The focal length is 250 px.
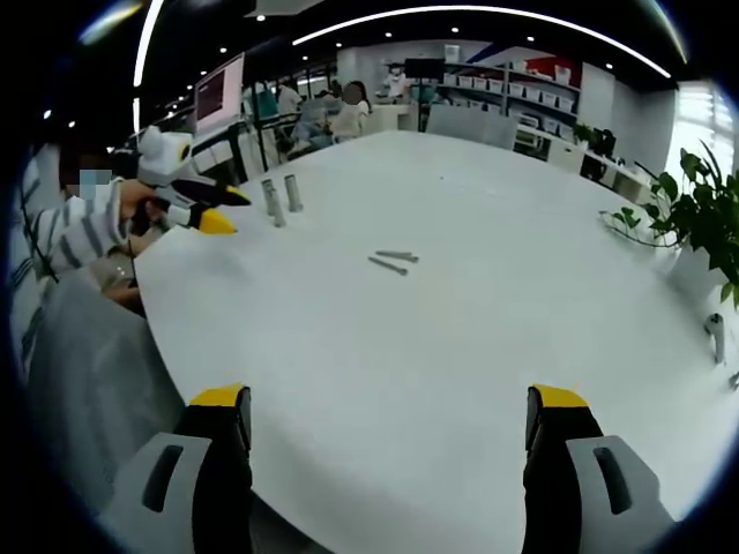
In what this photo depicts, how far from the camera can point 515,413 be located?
6.06 inches

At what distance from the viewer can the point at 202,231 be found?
0.23 meters

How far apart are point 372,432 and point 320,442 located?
0.04 m

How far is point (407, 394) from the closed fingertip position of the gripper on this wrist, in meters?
0.06

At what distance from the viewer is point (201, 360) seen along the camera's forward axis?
0.627 ft

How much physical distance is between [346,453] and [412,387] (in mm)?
73

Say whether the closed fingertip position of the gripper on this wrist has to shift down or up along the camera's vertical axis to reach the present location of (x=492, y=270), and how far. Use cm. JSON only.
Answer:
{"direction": "up", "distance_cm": 7.5}

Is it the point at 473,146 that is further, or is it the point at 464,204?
the point at 473,146

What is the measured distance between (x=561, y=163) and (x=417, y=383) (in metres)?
2.85

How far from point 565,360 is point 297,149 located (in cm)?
233.5

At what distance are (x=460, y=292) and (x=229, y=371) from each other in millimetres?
247

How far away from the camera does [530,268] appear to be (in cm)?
27.8

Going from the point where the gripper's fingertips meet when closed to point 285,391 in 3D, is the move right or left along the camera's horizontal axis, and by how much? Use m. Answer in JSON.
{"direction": "left", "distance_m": 0.083}

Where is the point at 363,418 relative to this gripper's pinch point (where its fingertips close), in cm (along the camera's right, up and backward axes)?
(-1.8, -4.0, -3.7)

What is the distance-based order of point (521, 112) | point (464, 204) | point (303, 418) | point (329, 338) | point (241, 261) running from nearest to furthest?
point (303, 418), point (329, 338), point (241, 261), point (464, 204), point (521, 112)

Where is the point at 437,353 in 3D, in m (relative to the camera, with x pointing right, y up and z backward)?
(0.048, -0.062, -0.202)

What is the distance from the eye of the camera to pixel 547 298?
240mm

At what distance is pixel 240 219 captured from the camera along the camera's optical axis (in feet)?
1.32

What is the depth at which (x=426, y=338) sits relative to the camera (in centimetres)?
21.3

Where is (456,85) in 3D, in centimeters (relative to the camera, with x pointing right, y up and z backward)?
(147.6, 386.6, -351.9)

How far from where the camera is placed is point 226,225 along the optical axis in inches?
9.63

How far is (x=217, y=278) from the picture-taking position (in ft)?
0.92

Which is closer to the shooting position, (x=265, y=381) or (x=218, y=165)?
(x=265, y=381)

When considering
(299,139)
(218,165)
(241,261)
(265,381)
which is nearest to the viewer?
(265,381)

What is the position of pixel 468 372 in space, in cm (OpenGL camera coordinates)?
(7.2, -7.6, -18.6)

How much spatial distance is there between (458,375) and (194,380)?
24.9cm

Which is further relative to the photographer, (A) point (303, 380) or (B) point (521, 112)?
(B) point (521, 112)
